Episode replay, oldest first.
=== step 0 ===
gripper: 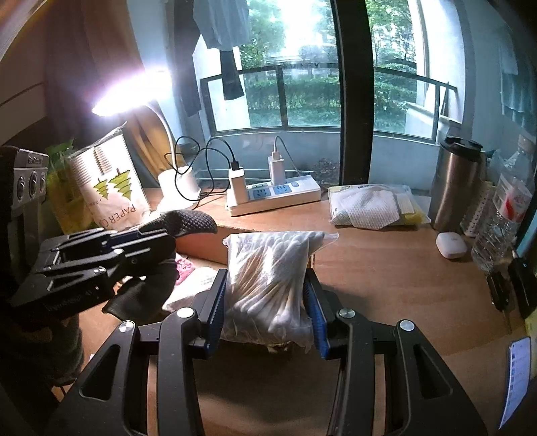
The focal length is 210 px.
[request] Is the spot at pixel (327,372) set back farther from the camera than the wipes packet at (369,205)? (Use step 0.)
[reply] No.
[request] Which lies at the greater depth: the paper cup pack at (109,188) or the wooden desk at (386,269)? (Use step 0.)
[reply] The paper cup pack.
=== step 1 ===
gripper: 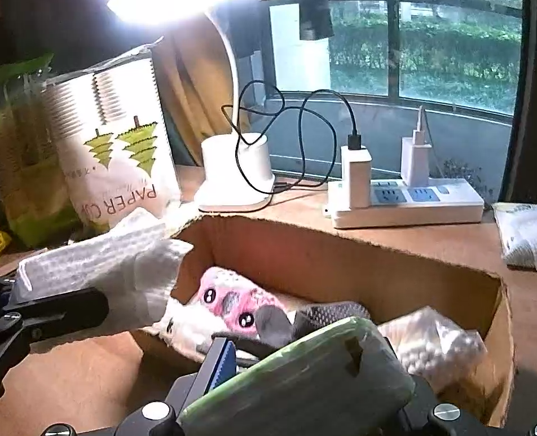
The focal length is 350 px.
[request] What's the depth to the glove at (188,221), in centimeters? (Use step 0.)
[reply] Around 18.0 cm.
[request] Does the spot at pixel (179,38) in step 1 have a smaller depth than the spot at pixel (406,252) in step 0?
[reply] No.
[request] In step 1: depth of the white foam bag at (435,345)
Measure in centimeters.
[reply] Around 15.4 cm.
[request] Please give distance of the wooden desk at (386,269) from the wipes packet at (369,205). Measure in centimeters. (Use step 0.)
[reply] Around 11.8 cm.
